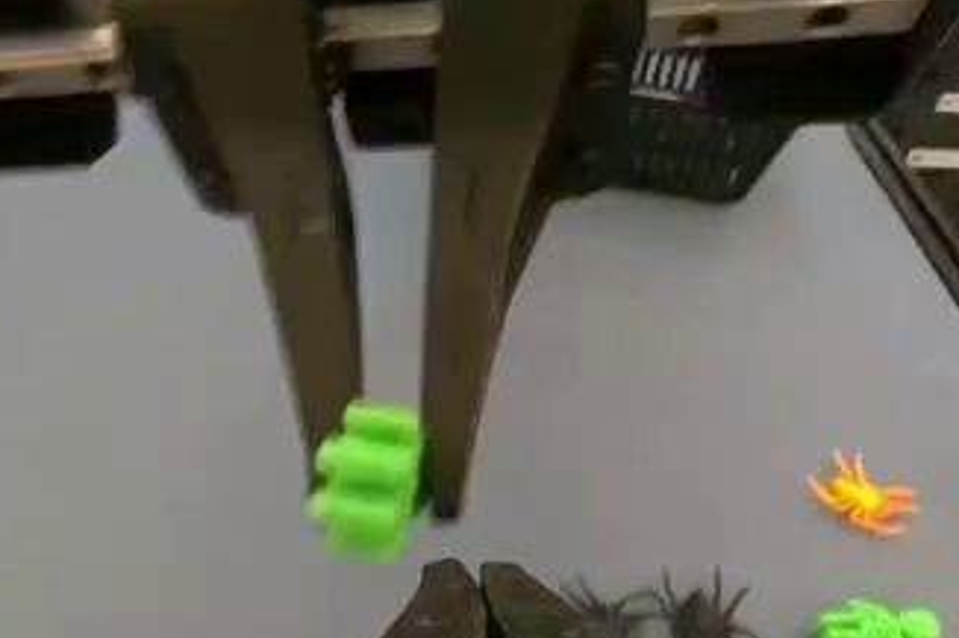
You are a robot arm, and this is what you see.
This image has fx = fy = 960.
Q: If I'm looking through this camera, how far away is the trinket? Reply in plain English.
A: The picture puts the trinket at a depth of 132 millimetres.
Q: Give an estimate of the overall length of the trinket. Reply in plain English.
A: A ruler laid along the trinket would read about 22 millimetres.
Q: Can I get the width of the trinket? Reply in plain English.
A: The trinket is approximately 15 millimetres in width.
